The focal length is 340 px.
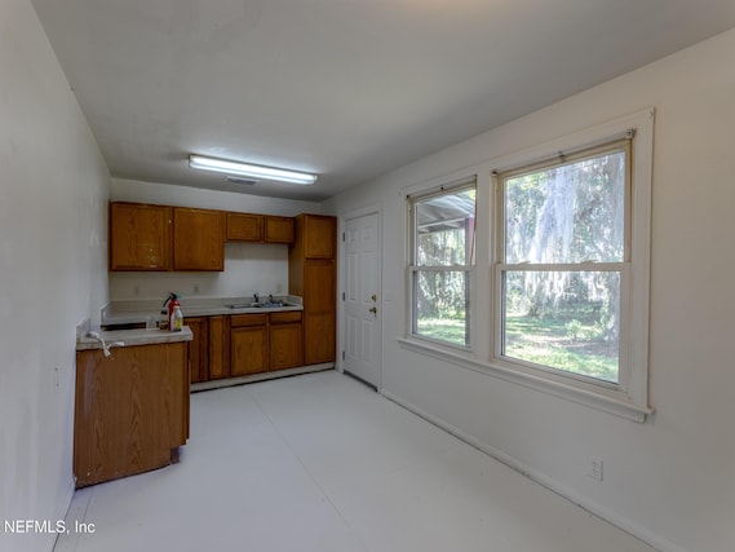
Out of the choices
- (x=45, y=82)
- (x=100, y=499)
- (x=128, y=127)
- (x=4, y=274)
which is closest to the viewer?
(x=4, y=274)

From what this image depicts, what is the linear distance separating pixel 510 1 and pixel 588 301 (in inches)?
63.1

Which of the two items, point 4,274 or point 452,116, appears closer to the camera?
point 4,274

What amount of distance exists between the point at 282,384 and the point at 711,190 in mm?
3976

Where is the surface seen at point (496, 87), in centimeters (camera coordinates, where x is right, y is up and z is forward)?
(74, 108, 198)

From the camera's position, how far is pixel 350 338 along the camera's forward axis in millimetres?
4456

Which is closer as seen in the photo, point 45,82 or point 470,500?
point 45,82

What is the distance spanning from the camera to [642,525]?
5.77ft

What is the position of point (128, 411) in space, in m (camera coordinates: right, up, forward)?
(-1.59, -0.90, 2.28)

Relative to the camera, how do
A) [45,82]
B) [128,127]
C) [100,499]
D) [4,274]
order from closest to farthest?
[4,274] → [45,82] → [100,499] → [128,127]

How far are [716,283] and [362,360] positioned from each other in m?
3.25

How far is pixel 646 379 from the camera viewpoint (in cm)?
176

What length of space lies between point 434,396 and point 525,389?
37.1 inches

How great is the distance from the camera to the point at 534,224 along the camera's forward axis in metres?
2.36

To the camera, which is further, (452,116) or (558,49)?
(452,116)

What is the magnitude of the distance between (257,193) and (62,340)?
3.16m

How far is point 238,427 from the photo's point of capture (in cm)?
296

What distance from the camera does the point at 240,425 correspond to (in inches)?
118

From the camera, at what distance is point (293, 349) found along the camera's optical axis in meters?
4.42

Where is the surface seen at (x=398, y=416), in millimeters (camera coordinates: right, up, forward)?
(288, -1315, 3223)

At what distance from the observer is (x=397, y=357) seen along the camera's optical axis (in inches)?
141

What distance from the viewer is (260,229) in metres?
4.53

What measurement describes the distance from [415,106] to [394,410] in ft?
8.75
